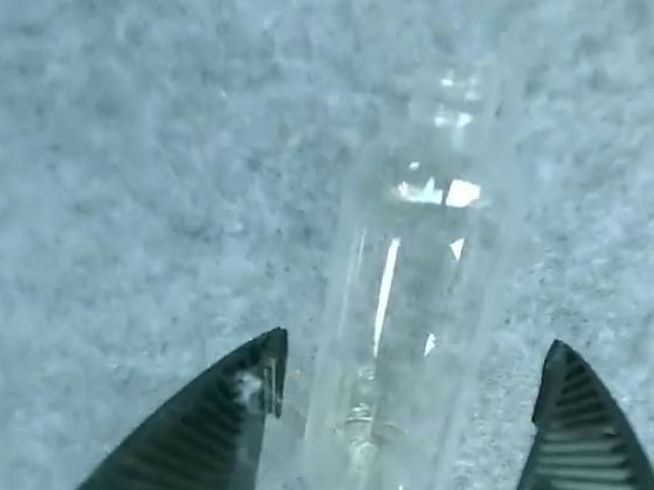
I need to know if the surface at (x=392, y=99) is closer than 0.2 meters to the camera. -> yes
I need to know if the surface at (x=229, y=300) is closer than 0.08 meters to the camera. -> no
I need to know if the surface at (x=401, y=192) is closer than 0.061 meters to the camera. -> no
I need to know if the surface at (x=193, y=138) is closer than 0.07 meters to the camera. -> no
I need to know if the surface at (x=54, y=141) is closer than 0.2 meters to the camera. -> yes
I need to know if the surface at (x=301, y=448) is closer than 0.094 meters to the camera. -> no
